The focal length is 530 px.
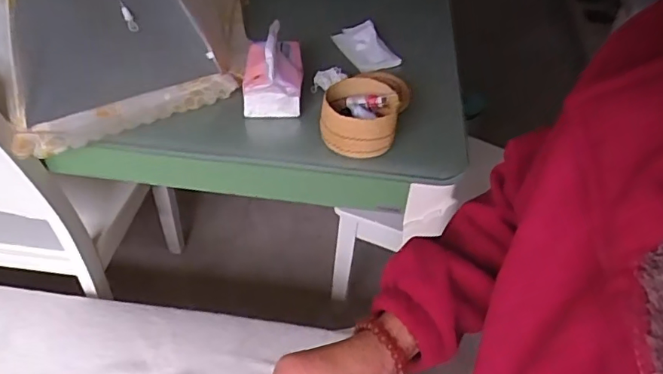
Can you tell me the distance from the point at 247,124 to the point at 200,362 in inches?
16.51

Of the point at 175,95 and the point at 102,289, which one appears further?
the point at 102,289

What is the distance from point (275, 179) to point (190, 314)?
1.193 ft

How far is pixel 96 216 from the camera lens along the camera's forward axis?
3.516 feet

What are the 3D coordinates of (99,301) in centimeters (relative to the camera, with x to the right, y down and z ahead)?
(-44.9, 22.3, 102.9)

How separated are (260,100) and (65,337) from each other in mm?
548

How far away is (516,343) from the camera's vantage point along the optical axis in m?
0.31

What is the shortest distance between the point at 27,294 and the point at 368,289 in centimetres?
87.6

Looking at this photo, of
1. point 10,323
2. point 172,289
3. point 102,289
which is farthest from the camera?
point 172,289

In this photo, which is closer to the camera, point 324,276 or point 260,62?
point 260,62

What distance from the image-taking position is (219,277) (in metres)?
1.55

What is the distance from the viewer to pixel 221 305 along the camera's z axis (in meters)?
1.52

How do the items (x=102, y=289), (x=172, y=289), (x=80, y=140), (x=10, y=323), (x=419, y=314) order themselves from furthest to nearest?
(x=172, y=289) → (x=102, y=289) → (x=10, y=323) → (x=80, y=140) → (x=419, y=314)

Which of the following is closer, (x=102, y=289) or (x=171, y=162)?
(x=171, y=162)

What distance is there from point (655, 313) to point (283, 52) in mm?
754

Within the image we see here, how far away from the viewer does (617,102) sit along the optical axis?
235mm

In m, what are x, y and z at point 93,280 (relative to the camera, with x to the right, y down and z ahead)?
(-0.484, 0.191, 1.080)

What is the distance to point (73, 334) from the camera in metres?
0.94

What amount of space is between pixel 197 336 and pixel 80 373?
0.20 meters

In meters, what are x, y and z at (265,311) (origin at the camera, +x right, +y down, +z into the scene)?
(-0.189, 0.356, 1.524)

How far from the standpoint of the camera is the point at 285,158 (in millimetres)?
795

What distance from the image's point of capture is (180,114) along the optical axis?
841 mm

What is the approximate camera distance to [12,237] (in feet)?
3.47
